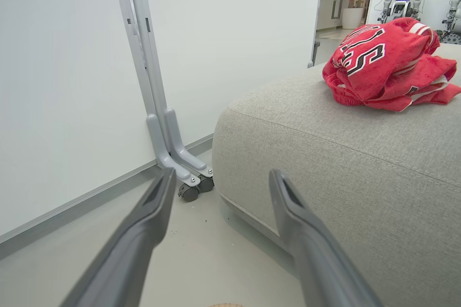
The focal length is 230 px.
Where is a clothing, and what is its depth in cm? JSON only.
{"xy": [387, 62], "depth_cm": 29.4}
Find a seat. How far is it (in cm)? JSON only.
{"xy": [363, 180], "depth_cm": 30.5}
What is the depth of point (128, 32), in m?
0.61
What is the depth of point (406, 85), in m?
0.31
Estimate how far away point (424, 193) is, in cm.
26.4
